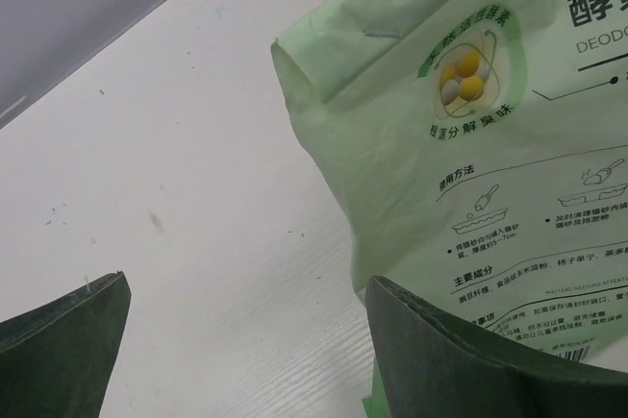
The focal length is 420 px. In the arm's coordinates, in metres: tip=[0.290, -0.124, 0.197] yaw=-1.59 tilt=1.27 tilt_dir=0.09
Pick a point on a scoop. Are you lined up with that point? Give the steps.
Scoop: pixel (596, 178)
Where the gripper would land if lowered vertically: (341, 341)
Offset right in the image ≈ 0.130 m
Offset up in the image ≈ 0.045 m
Image right, in the arm's axes = (cos(yaw), sin(yaw)) = (cos(-1.59), sin(-1.59)) = (-0.019, -1.000)
Image up, in the arm's axes = (-sin(yaw), cos(yaw)) = (1.000, -0.019)
Move = offset right × image right + offset up × image up = 0.130 × (-0.019, -1.000) + 0.045 × (1.000, -0.019) = (0.043, -0.131) m
Target = tip + move = (0.290, -0.124) + (0.043, -0.131) = (0.333, -0.255) m
Distance to move = √(0.043² + (-0.131)²) = 0.138 m
Lined up (within 0.02 m)? 0.138 ≥ 0.02, so no
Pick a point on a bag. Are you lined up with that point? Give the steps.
Bag: pixel (475, 106)
Where the gripper would land if lowered vertically: (341, 341)
Offset right in the image ≈ 0.085 m
Offset up in the image ≈ 0.065 m
Image right, in the arm's axes = (cos(yaw), sin(yaw)) = (cos(-1.59), sin(-1.59)) = (-0.019, -1.000)
Image up, in the arm's axes = (-sin(yaw), cos(yaw)) = (1.000, -0.019)
Move = offset right × image right + offset up × image up = 0.085 × (-0.019, -1.000) + 0.065 × (1.000, -0.019) = (0.063, -0.086) m
Target = tip + move = (0.290, -0.124) + (0.063, -0.086) = (0.353, -0.210) m
Distance to move = √(0.063² + (-0.086)²) = 0.107 m
Lined up (within 0.02 m)? 0.107 ≥ 0.02, so no
